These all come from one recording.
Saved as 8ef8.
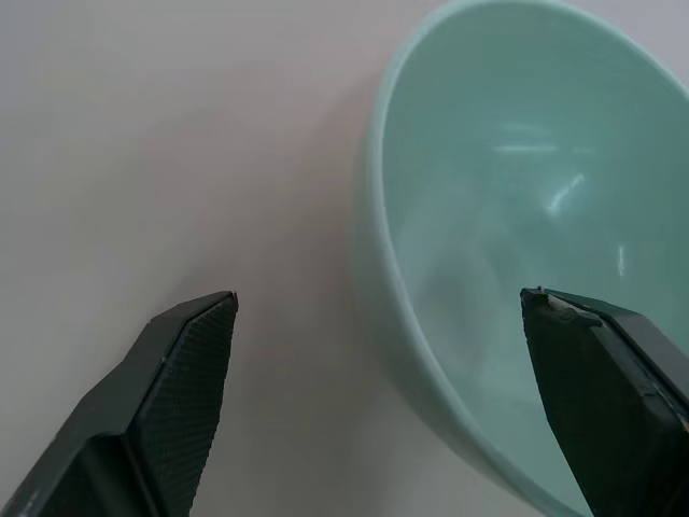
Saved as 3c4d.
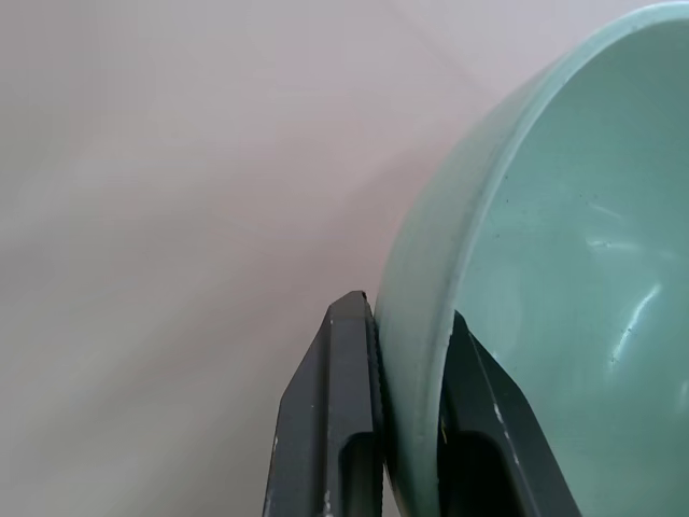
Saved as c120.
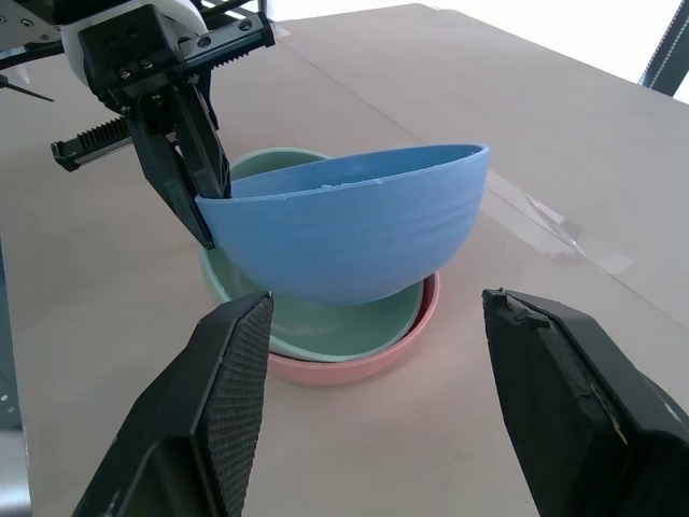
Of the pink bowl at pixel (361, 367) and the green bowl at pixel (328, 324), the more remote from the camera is the green bowl.
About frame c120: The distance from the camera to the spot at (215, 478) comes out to 6 cm.
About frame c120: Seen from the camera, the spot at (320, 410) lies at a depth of 24 cm.
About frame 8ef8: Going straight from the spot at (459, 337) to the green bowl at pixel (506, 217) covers 5 cm.
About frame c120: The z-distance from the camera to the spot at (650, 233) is 38 cm.
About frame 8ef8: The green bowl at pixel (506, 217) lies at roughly 15 cm from the camera.
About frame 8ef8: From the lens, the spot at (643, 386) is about 6 cm away.
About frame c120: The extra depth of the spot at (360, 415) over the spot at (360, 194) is 10 cm.
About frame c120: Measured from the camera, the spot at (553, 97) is 58 cm away.
